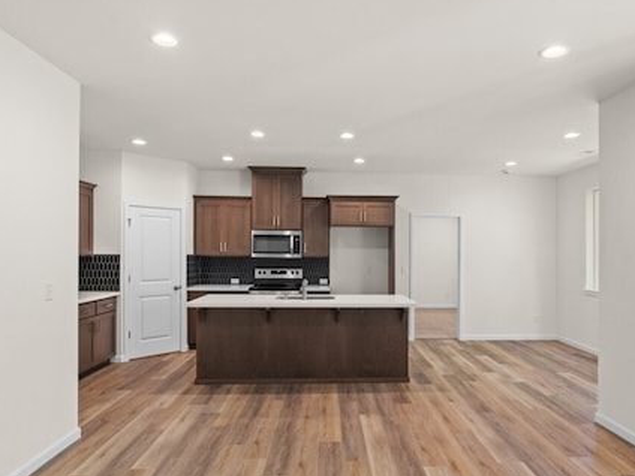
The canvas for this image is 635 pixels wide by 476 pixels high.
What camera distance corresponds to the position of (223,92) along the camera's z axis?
3311mm

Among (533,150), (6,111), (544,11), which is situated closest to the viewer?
(544,11)

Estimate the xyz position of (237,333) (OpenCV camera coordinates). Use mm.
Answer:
(-830, 1013, 4438)

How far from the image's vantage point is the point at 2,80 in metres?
2.52

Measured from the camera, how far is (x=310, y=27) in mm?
2294

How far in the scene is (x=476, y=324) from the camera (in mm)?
6419

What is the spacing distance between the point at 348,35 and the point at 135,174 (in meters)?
4.11

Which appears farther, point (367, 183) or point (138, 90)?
point (367, 183)

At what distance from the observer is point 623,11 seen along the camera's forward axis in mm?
1992

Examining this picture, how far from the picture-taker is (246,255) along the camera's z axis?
20.4ft

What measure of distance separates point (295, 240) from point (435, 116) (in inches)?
121

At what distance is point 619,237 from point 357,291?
4.12 m

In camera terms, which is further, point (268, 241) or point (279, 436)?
point (268, 241)

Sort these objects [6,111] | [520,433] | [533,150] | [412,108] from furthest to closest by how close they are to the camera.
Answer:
[533,150]
[412,108]
[520,433]
[6,111]

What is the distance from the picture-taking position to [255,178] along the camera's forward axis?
6.12 m

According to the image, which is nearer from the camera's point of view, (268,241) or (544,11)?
(544,11)

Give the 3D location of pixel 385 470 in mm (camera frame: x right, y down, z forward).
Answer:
(434, 1462, 2518)

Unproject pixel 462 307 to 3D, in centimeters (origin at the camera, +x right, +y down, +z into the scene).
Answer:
(233, 112, 641)

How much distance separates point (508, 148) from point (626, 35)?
2.66 metres

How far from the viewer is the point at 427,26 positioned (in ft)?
7.29

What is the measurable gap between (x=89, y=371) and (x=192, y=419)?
2.12 meters

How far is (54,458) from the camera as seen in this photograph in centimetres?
285

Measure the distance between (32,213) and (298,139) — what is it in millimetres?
2672
